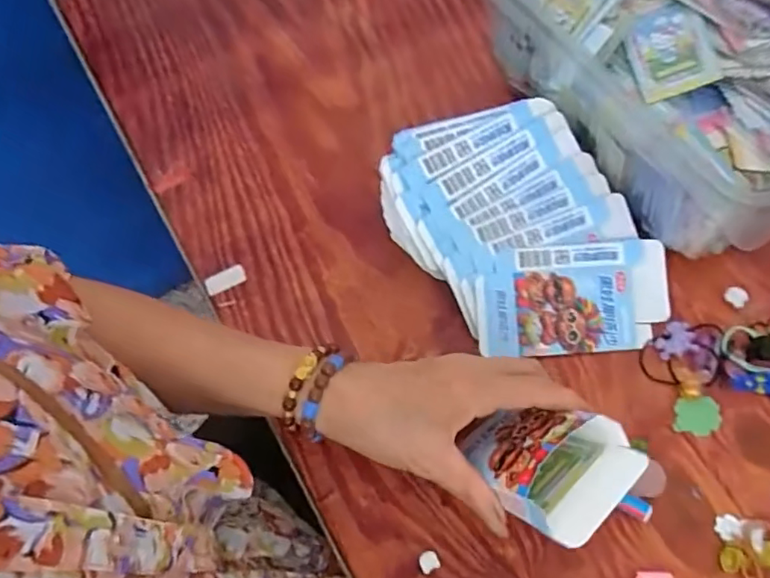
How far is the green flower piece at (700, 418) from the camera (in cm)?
40.6
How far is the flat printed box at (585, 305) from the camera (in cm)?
43.0
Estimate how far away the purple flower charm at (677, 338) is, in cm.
42.5
